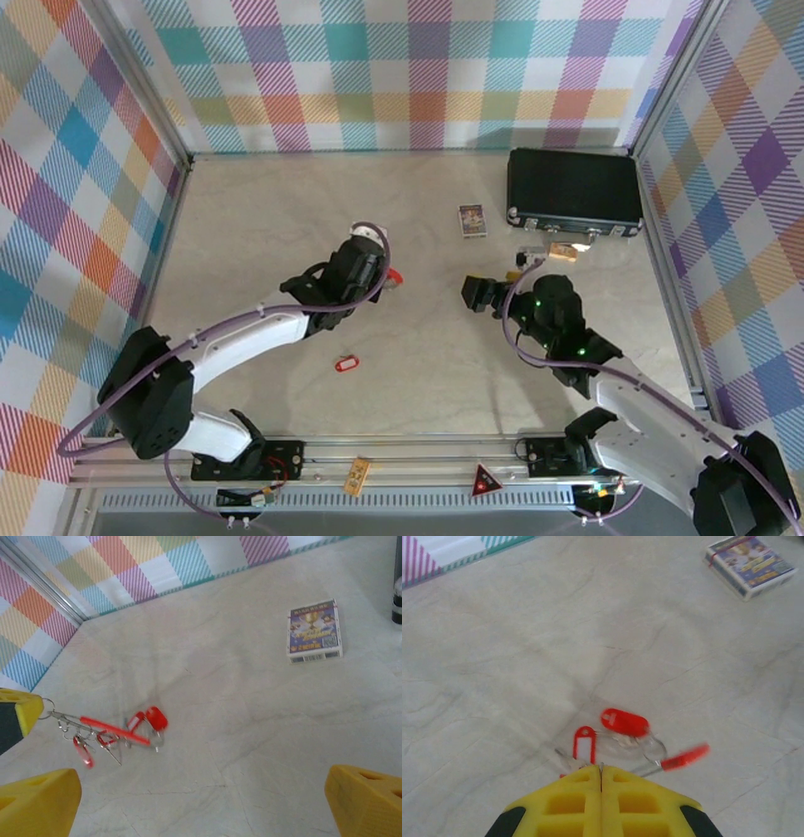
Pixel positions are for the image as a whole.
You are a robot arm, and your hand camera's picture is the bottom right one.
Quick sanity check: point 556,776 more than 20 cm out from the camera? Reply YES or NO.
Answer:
YES
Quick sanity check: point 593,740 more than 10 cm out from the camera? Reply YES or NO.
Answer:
YES
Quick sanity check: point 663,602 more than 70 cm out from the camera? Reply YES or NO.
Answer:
NO
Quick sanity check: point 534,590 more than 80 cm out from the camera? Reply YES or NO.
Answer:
NO
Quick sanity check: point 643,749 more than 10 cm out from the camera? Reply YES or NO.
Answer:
YES
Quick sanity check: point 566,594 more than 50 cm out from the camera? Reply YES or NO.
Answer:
NO
